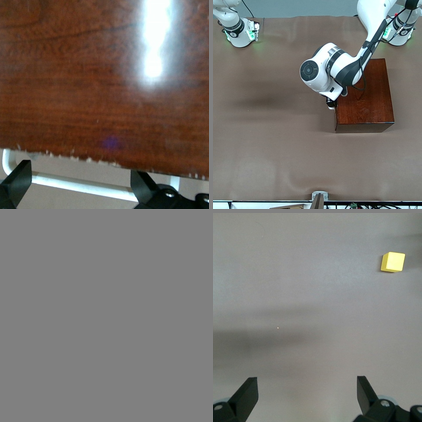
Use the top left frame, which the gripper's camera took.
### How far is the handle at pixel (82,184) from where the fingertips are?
Around 0.014 meters

